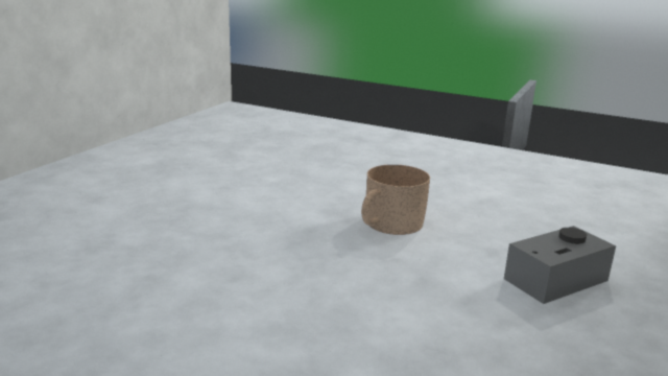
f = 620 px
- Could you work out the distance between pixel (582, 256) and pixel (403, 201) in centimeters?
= 24.4
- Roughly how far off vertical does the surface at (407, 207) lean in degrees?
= 2
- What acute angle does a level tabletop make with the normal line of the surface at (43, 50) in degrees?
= 0
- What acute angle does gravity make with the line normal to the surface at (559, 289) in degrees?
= 90
